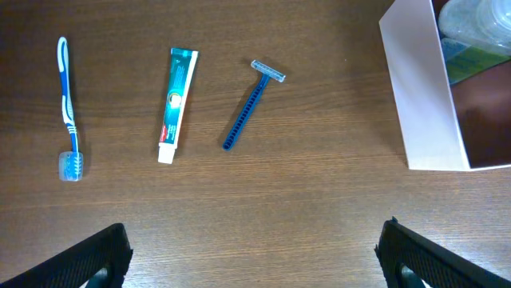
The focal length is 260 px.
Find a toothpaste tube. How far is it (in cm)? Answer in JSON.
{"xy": [184, 57], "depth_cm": 32.7}
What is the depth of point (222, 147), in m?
0.322
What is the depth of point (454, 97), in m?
0.313
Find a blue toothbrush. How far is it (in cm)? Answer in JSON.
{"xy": [72, 157], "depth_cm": 31.7}
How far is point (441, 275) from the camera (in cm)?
6.5
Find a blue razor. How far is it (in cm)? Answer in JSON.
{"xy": [270, 73], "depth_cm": 31.6}
